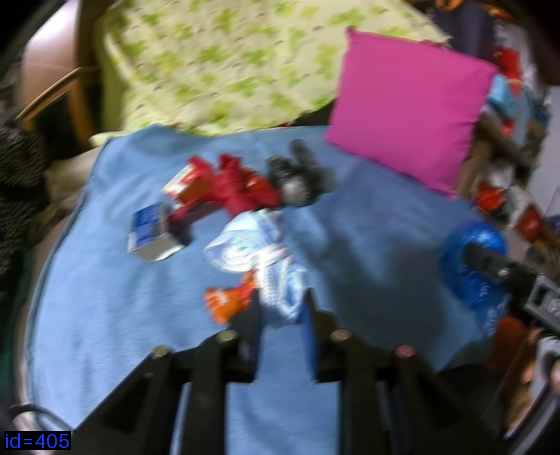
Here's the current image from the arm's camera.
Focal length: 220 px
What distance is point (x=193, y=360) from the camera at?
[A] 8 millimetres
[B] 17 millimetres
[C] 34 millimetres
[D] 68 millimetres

[D] 68 millimetres

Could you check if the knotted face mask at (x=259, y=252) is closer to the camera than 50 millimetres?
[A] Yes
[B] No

[B] No

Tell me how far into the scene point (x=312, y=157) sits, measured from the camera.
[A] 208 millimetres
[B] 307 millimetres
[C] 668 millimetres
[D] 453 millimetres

[B] 307 millimetres

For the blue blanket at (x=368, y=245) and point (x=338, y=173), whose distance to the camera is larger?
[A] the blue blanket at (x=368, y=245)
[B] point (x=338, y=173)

[B] point (x=338, y=173)

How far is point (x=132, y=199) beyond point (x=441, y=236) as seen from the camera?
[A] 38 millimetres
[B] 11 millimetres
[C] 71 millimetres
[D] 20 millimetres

[C] 71 millimetres

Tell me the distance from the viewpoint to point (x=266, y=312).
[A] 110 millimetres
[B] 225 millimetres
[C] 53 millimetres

[A] 110 millimetres

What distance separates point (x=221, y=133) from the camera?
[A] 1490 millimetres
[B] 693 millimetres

[B] 693 millimetres

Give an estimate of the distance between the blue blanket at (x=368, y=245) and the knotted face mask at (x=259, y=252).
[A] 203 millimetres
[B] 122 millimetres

[A] 203 millimetres

